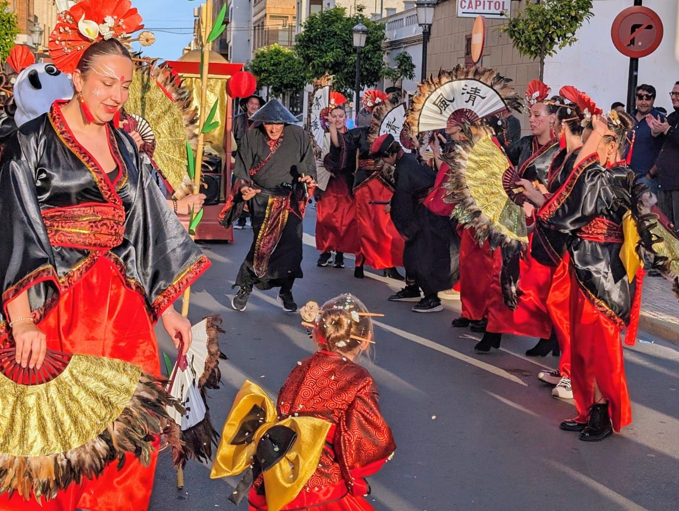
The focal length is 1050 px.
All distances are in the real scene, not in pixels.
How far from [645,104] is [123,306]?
9730mm

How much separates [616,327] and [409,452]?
143 cm

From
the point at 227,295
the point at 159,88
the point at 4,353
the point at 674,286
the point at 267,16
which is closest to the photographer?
the point at 4,353

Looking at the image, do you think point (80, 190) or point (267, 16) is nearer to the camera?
point (80, 190)

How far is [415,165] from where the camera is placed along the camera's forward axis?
11.0m

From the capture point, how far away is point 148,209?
4266mm

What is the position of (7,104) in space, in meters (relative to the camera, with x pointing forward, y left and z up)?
(8.34, 2.63, 1.19)

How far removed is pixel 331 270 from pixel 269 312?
3.06 metres

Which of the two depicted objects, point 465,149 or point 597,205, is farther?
point 465,149

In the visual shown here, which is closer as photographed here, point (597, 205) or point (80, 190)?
point (80, 190)

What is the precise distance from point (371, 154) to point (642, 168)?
3303 mm

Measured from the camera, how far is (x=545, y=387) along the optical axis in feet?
23.8

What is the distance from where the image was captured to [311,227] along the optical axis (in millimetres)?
17566

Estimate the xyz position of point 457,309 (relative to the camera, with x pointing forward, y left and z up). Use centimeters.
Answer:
(1037, -117, -53)

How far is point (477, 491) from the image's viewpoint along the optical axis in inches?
202

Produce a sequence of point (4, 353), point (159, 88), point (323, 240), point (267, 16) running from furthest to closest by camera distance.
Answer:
point (267, 16) → point (323, 240) → point (159, 88) → point (4, 353)

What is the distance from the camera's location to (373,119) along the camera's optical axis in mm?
12566

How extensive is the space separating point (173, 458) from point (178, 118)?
3.09 meters

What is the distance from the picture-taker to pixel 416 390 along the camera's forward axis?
703cm

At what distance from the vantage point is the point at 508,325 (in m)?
7.95

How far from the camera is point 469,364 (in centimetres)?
788

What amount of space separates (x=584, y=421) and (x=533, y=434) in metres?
0.34

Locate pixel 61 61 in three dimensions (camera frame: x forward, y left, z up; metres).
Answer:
(4.07, 1.07, 0.75)
